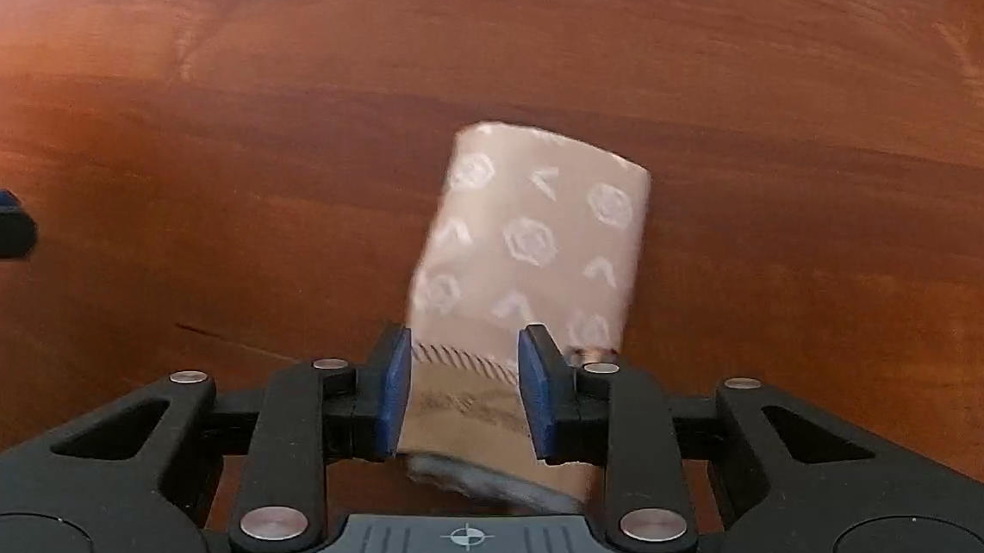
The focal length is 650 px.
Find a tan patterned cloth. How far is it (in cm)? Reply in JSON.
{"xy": [534, 235], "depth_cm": 23.6}
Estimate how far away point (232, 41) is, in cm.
35.3
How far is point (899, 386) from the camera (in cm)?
21.1
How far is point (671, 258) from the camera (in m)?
0.254
